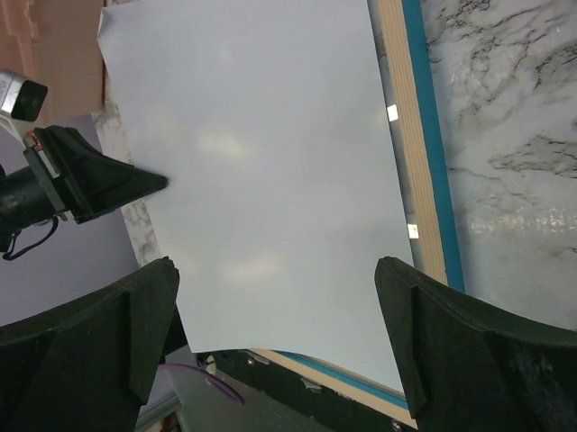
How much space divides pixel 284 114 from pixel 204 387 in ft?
1.933

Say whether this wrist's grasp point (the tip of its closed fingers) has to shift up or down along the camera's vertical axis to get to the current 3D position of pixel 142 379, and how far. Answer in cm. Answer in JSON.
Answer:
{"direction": "down", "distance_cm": 3.2}

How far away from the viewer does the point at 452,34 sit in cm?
19.6

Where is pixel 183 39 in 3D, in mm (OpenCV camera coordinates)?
(-107, -178, 349)

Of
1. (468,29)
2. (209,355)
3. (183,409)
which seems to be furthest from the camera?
(183,409)

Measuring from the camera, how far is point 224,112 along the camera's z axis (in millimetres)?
348

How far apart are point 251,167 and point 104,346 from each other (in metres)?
0.273

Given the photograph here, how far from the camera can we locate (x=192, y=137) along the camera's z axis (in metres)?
0.371

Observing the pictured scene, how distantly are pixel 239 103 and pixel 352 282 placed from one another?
7.75 inches

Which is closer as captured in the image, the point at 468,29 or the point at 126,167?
the point at 468,29

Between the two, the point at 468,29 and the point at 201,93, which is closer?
the point at 468,29

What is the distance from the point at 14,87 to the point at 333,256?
0.341 metres

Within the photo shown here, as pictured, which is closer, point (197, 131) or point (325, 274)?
point (325, 274)

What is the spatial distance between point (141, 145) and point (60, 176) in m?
0.087

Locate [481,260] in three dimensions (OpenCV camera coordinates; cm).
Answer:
(11.8, 2.7, 21.8)

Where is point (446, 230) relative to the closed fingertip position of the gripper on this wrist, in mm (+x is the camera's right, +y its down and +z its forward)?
(102, -12, 69)

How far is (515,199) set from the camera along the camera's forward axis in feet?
0.640

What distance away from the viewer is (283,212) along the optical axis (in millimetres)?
342

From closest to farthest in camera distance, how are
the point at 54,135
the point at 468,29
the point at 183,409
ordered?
the point at 468,29
the point at 54,135
the point at 183,409

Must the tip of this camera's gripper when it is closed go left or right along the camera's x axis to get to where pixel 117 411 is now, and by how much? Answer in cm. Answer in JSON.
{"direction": "left", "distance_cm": 4.1}

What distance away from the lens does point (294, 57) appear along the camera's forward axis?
286 mm

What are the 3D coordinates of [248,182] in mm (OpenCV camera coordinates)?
(-43, -36, 356)

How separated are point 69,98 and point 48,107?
0.124 ft

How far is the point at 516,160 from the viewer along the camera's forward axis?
7.46 inches

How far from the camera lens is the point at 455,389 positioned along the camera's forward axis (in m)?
0.079

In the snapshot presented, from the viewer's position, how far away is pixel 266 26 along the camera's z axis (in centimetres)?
29.8

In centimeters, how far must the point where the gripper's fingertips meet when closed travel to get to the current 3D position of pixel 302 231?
18.7
